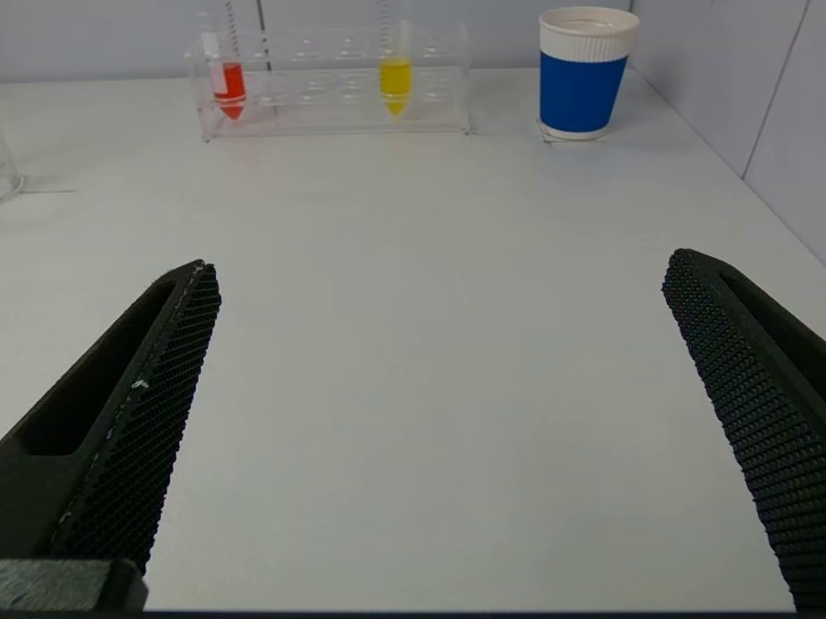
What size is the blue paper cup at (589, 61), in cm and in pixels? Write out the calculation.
Actual span: about 10.9 cm
Opposite edges: (589, 6), (589, 139)
Apparent span = 139 - 6 = 133 px
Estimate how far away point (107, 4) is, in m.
0.630
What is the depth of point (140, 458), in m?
0.085
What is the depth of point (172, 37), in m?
0.652
